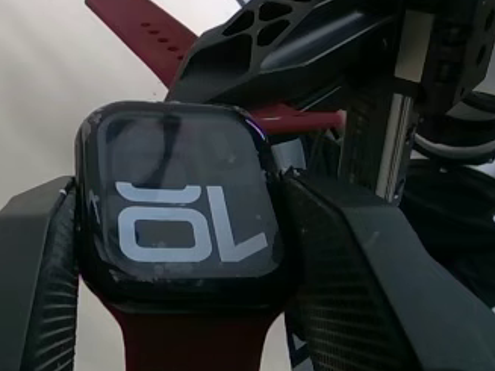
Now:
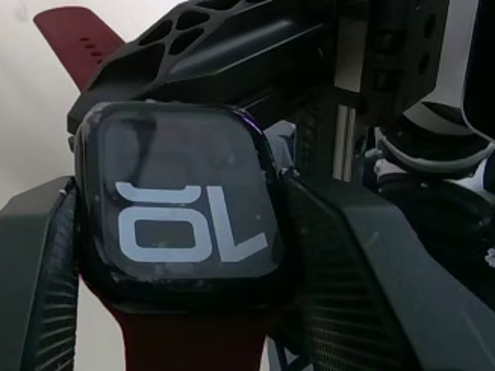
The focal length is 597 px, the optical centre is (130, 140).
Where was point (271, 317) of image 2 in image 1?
on the gripper
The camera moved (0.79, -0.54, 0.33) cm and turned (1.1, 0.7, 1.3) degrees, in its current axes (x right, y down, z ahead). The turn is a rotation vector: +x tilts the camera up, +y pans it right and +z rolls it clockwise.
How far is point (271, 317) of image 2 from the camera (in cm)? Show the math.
Same point in image 1: it moves with the camera, so can't triangulate
Depth by eye ≈ 8.7 cm
